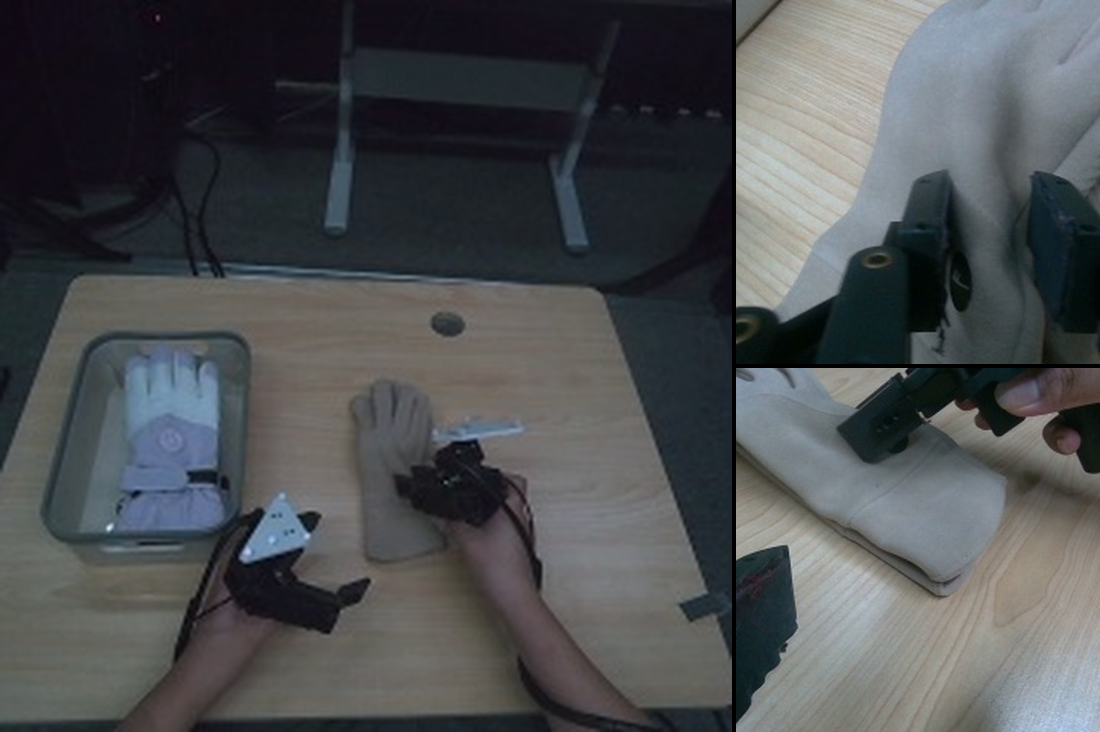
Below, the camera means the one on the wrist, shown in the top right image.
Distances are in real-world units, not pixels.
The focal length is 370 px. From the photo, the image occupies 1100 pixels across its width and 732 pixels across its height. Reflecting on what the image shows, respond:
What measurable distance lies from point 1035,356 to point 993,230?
32 millimetres

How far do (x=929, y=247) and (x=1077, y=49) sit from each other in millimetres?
104

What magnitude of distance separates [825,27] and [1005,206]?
0.16 metres

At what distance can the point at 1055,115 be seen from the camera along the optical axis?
113 millimetres

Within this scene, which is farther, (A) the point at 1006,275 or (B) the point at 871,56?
(B) the point at 871,56

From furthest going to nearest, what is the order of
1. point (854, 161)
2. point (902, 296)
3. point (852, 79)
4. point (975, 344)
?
point (852, 79), point (854, 161), point (975, 344), point (902, 296)

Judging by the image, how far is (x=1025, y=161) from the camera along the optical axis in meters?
0.11

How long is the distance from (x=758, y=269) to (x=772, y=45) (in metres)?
0.13

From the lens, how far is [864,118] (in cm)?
16.8

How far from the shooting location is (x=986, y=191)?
0.321 ft

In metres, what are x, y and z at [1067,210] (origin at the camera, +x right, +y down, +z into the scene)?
(0.032, 0.006, 0.075)

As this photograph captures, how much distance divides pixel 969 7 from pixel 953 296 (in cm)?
13.5

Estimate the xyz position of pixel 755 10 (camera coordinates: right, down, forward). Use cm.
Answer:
(-9.4, -9.9, 22.2)

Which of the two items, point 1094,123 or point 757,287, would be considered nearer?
point 1094,123

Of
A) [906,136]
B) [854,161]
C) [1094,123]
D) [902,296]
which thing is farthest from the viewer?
[854,161]

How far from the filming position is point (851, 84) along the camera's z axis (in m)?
0.18

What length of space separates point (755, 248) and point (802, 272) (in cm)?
3.1

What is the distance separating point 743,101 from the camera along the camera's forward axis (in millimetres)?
198

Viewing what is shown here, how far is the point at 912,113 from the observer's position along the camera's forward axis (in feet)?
0.43

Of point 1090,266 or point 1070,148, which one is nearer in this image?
point 1090,266

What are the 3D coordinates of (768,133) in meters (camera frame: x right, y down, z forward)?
(-0.071, -0.023, 0.182)

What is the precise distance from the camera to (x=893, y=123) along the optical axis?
0.448 ft

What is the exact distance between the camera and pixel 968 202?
97 millimetres
